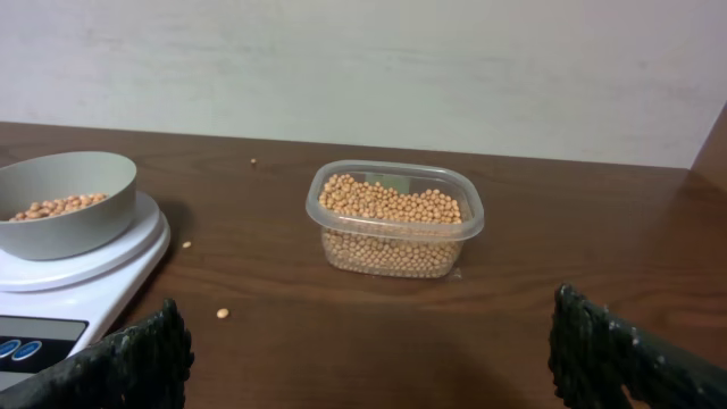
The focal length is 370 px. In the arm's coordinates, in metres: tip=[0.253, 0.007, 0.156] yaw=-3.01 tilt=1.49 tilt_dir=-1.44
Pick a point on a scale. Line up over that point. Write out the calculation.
Scale: at (66, 295)
Where the gripper would land: below the picture
Gap right in the picture ≈ -0.218 m
Gap up in the picture ≈ 0.140 m
Picture right, in the arm's axes = (cos(yaw), sin(yaw)) = (cos(-3.01), sin(-3.01)) = (-0.991, -0.131)
Picture up, in the arm's axes = (-sin(yaw), cos(yaw)) = (0.131, -0.991)
Move = gap right × picture right + gap up × picture up = -0.218 × (-0.991, -0.131) + 0.140 × (0.131, -0.991) = (0.234, -0.110) m
Goal = tip + move = (0.253, 0.007) + (0.234, -0.110) = (0.487, -0.103) m
Length of the move = √(0.234² + (-0.110)²) = 0.259 m
Already lined up (within 0.02 m)? 0.259 ≥ 0.02, so no
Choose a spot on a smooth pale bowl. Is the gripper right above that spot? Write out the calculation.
Smooth pale bowl: at (57, 176)
Where the gripper would land: below the picture
Gap right in the picture ≈ -0.279 m
Gap up in the picture ≈ 0.239 m
Picture right, in the arm's axes = (cos(yaw), sin(yaw)) = (cos(-3.01), sin(-3.01)) = (-0.991, -0.131)
Picture up, in the arm's axes = (-sin(yaw), cos(yaw)) = (0.131, -0.991)
Move = gap right × picture right + gap up × picture up = -0.279 × (-0.991, -0.131) + 0.239 × (0.131, -0.991) = (0.308, -0.200) m
Goal = tip + move = (0.253, 0.007) + (0.308, -0.200) = (0.561, -0.193) m
Length of the move = √(0.308² + (-0.200)²) = 0.367 m
Lined up (within 0.02 m)? 0.367 ≥ 0.02, so no
